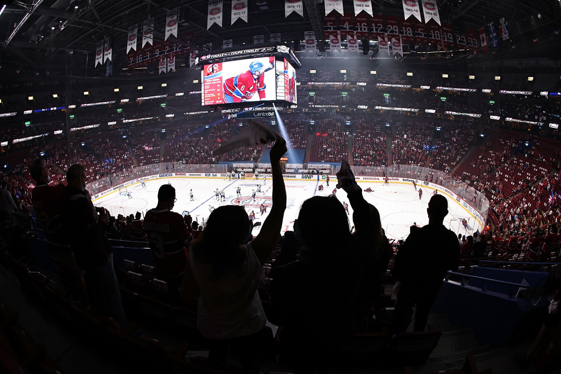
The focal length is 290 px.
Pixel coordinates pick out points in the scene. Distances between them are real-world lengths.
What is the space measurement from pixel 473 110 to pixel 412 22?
27.9 metres

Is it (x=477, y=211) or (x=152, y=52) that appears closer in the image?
(x=477, y=211)

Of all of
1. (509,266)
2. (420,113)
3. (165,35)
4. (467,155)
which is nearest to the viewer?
(509,266)

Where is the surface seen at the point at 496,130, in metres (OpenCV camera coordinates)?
(25.16, -6.61, 33.47)

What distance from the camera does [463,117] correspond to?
39669 mm

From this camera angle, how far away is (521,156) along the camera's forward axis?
2699cm

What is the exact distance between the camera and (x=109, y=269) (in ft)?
11.3

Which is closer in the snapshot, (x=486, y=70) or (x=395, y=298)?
(x=395, y=298)

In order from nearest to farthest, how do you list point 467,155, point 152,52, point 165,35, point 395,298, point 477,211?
point 395,298 < point 165,35 < point 477,211 < point 152,52 < point 467,155

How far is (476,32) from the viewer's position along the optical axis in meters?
21.1

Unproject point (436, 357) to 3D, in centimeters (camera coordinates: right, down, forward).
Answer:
(176, 193, 329)

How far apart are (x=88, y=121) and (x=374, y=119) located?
47.8 meters

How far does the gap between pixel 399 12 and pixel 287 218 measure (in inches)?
794

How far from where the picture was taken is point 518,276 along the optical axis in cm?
504

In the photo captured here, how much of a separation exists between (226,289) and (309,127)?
4600 centimetres

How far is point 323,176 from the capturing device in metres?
34.6

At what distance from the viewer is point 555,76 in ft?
98.8

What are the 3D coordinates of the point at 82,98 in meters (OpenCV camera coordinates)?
(-33.91, -15.25, 48.75)

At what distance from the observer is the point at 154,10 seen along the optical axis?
21.3m

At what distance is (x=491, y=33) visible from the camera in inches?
751

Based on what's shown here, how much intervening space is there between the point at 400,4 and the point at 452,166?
1855 cm

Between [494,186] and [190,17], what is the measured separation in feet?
96.2
